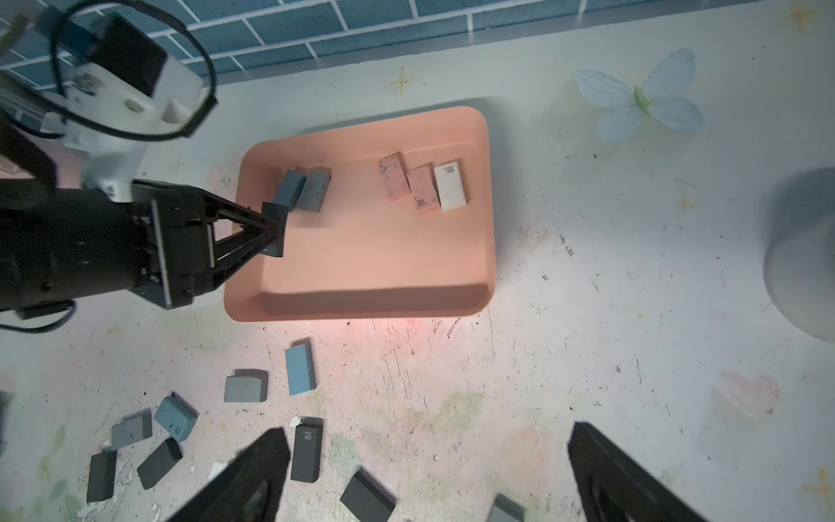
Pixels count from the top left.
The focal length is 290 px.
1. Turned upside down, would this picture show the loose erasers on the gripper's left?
no
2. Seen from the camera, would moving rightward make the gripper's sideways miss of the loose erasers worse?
yes
